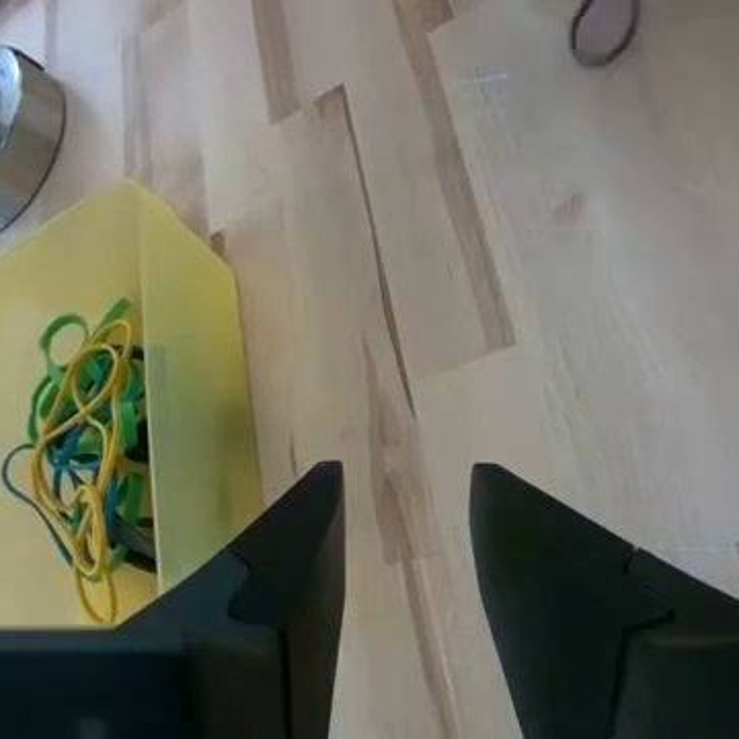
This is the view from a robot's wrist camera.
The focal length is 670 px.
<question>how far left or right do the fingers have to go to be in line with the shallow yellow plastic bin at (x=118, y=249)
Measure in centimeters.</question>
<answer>Estimate: 11.6 centimeters to the left.</answer>
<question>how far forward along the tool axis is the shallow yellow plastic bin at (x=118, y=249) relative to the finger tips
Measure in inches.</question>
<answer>Estimated 8.2 inches.</answer>
